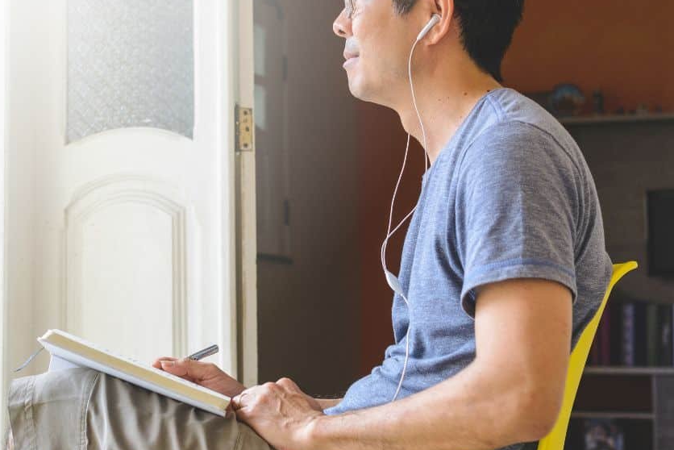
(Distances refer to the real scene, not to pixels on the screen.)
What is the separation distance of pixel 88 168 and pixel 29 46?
0.36 metres

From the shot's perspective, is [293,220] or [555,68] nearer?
[293,220]

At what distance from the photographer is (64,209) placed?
2539 mm

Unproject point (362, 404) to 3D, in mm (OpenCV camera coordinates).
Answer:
(34, 240, 1353)

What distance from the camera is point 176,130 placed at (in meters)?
2.50

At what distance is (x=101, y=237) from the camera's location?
2.52 metres

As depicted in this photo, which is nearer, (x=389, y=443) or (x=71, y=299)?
(x=389, y=443)

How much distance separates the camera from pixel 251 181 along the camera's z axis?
2.46m

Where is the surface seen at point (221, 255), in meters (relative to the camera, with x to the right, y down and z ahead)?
(-0.28, 0.07, 2.42)

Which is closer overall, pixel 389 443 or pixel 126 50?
pixel 389 443

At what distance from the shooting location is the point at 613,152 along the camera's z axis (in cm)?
473

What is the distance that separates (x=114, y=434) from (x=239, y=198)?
1.28 m

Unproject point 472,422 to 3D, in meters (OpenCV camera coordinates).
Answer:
(0.15, 0.22, 1.12)

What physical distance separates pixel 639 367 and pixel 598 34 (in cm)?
165

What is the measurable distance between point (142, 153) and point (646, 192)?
9.54ft

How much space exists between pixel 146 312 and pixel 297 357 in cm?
175

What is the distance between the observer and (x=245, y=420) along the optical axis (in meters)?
1.32

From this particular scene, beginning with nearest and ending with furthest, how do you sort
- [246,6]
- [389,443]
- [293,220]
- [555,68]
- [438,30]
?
[389,443], [438,30], [246,6], [293,220], [555,68]

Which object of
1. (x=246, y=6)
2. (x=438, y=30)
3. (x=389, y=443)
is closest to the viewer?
(x=389, y=443)

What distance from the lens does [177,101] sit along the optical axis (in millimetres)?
2508

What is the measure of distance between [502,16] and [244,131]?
110 centimetres

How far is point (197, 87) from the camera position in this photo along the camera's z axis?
2.47m

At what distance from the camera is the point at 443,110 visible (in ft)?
4.69
